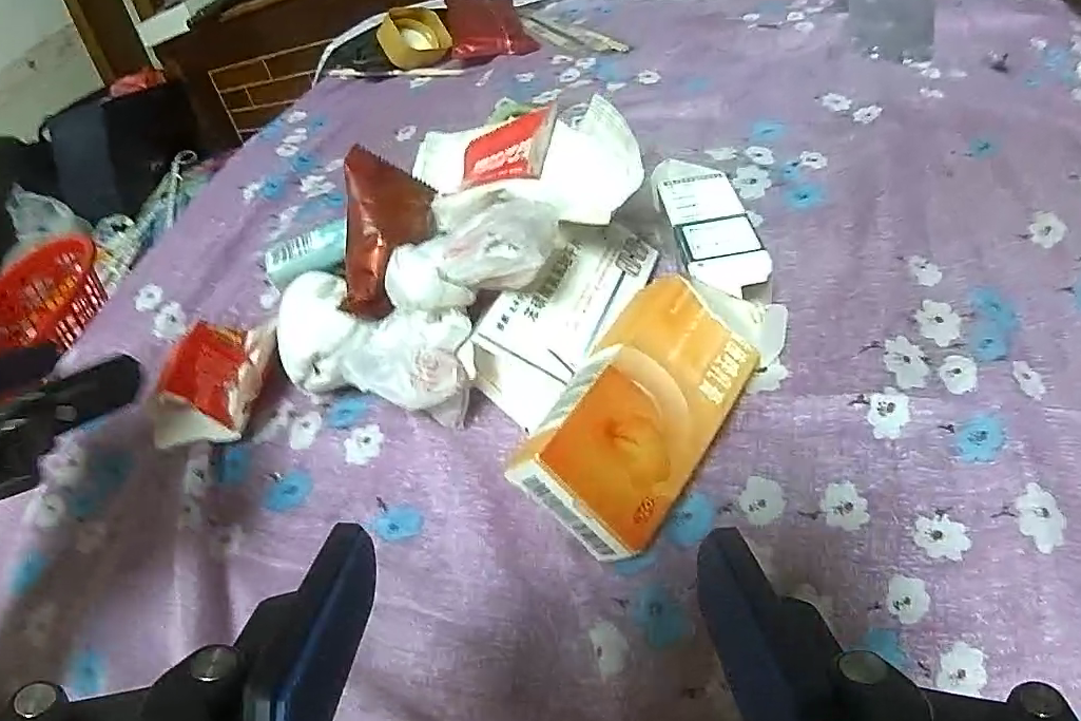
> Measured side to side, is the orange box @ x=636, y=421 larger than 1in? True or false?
true
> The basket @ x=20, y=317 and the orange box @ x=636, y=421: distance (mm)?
My estimate is 625mm.
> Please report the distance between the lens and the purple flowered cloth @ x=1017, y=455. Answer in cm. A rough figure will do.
It's 19cm away.
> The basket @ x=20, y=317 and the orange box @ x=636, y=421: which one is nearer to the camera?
The orange box is closer to the camera.
